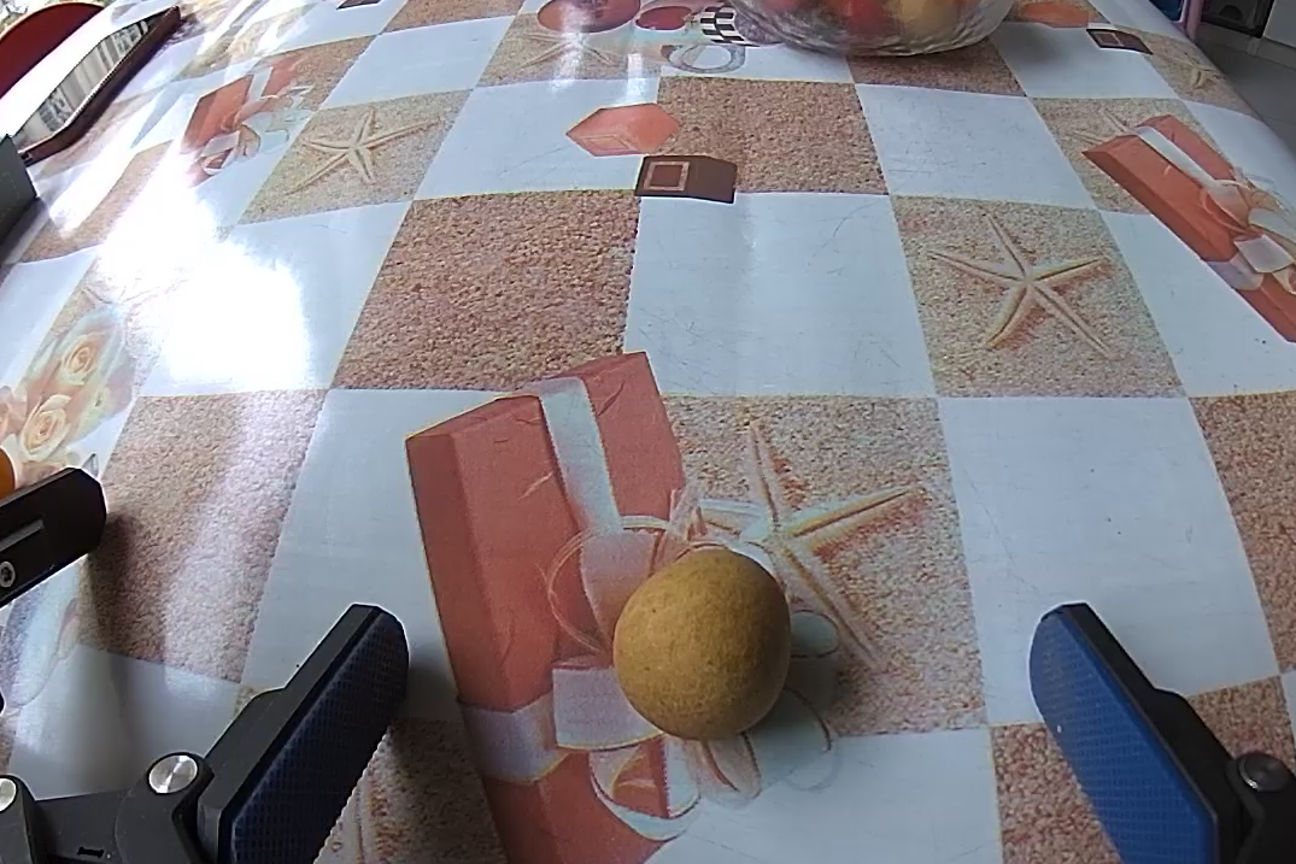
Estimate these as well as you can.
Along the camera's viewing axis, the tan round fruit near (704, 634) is 0.09 meters out.
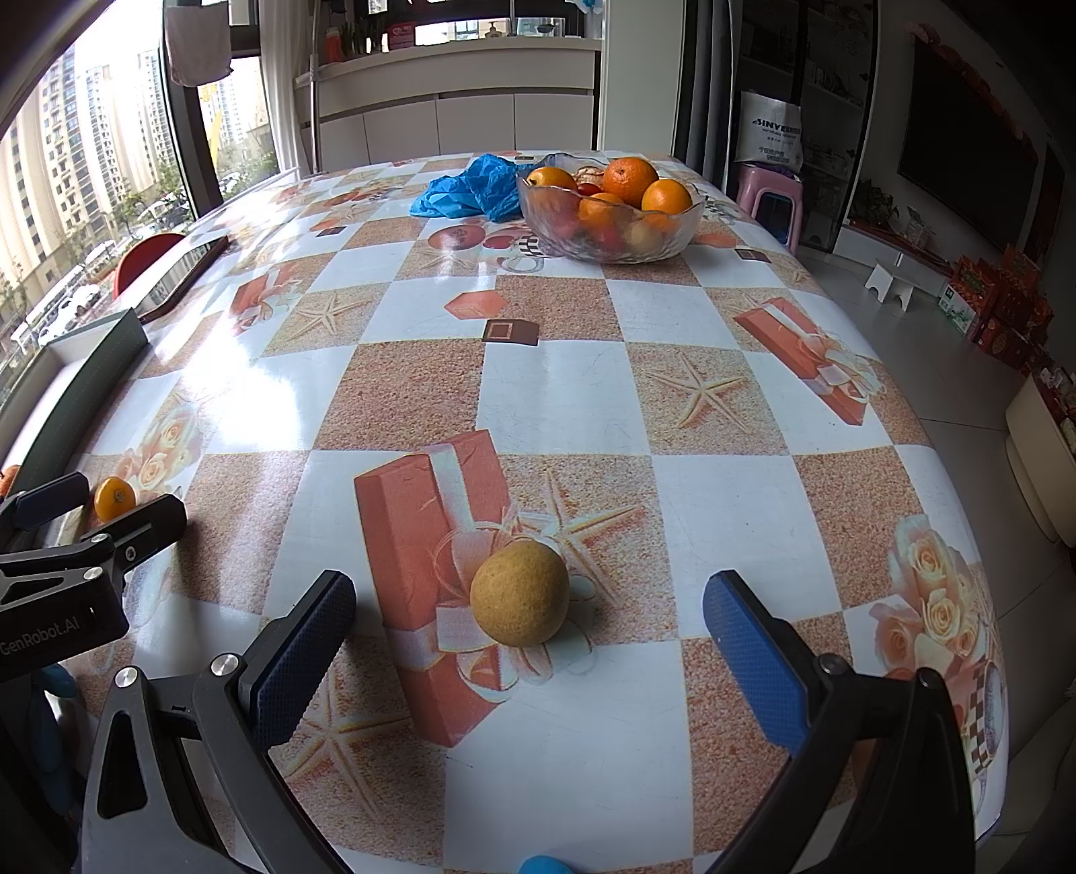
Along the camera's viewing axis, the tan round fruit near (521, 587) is 0.09 meters out.
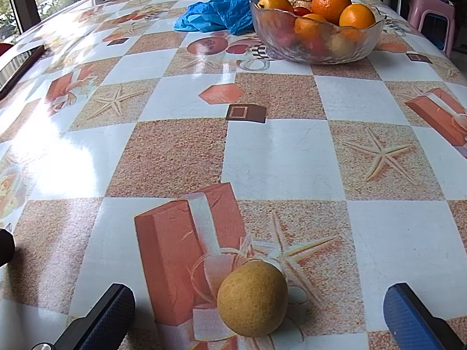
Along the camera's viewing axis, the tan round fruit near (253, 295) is 0.09 meters out.
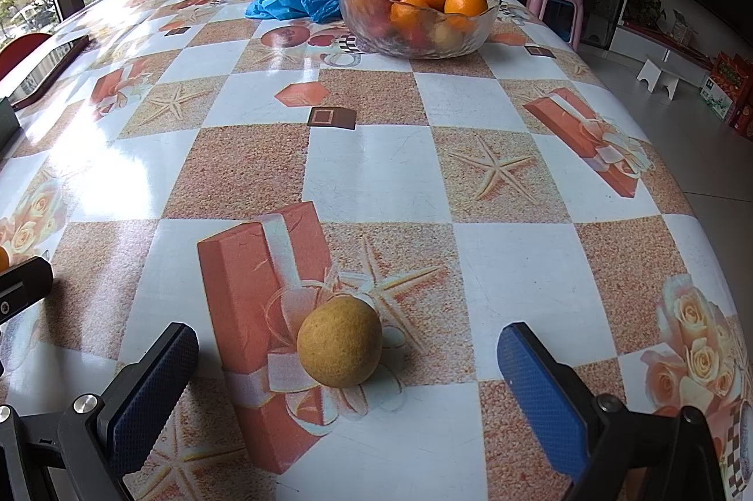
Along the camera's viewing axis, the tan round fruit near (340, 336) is 0.09 meters out.
